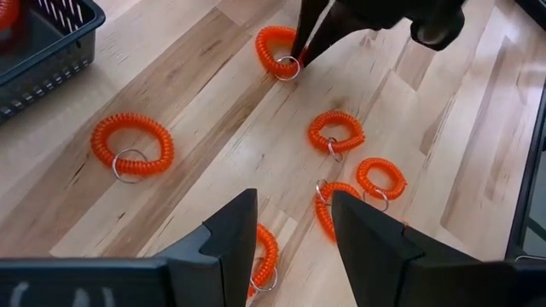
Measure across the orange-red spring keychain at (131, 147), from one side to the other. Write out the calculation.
Actual size ≈ 4.5 cm
Opposite edges: (127, 173), (138, 114)
Size in pixels = √((138 − 127)² + (173 − 114)²) = 60 px
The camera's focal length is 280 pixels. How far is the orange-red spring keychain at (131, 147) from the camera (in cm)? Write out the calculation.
Depth = focal length × actual size / size in pixels = 280 × 4.5 / 60 = 21.0 cm
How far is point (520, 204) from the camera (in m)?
0.34
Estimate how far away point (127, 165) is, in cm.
19.6
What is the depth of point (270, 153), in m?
0.24
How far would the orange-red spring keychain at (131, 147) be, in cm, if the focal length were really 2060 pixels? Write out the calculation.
Depth = focal length × actual size / size in pixels = 2060 × 4.5 / 60 = 154.5 cm
